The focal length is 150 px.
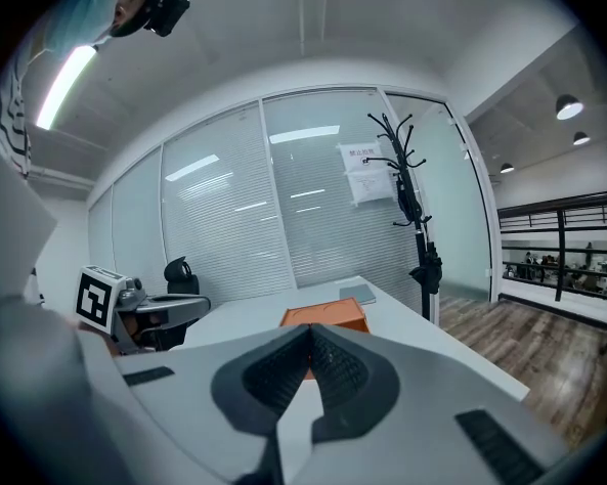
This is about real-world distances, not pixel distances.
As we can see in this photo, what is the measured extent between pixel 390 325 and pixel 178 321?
503 mm

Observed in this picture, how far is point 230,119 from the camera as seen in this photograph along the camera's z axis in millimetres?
1105

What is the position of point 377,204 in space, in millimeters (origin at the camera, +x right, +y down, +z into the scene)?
(531, -280, 1035)

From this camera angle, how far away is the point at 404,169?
0.737 m

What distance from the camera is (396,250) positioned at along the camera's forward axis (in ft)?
3.374

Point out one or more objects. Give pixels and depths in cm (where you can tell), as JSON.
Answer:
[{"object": "orange box", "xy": [326, 315], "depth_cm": 43.3}, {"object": "notebook", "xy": [356, 295]}]

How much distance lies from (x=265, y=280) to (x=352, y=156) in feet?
3.649

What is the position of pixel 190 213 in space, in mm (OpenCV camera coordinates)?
(-925, -243, 1108)

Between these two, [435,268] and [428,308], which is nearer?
[435,268]

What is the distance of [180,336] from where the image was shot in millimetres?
192

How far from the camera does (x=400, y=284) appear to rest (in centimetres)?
102.4

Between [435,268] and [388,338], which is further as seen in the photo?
[435,268]

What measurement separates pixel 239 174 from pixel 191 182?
0.455m

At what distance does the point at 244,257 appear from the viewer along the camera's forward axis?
1073 millimetres

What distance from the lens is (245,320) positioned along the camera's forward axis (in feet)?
2.186

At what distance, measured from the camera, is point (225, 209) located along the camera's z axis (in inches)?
42.79

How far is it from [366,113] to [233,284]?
5.803 ft

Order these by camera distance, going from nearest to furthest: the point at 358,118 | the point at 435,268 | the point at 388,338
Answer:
the point at 388,338 → the point at 435,268 → the point at 358,118
